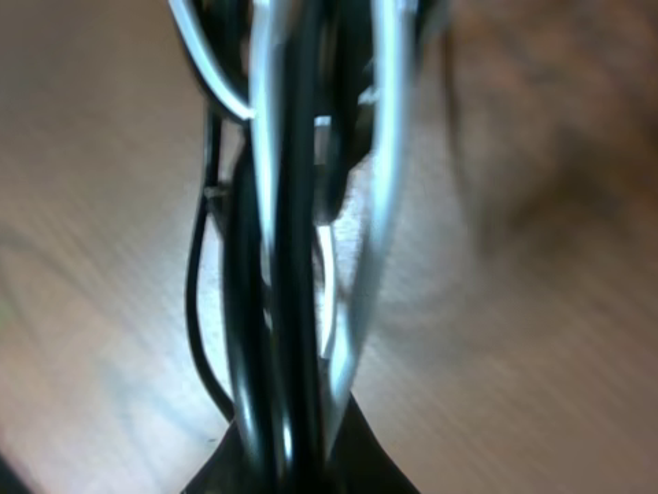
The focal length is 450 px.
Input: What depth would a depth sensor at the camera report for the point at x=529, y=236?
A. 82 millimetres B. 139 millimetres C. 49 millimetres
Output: B
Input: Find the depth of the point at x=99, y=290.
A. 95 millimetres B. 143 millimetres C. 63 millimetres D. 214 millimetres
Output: D
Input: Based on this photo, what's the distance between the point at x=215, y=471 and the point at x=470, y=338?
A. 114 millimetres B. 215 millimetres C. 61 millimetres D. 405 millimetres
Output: A
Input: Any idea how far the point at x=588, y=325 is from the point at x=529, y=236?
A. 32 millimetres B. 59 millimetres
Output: A
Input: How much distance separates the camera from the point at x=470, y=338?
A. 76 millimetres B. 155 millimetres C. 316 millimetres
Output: B
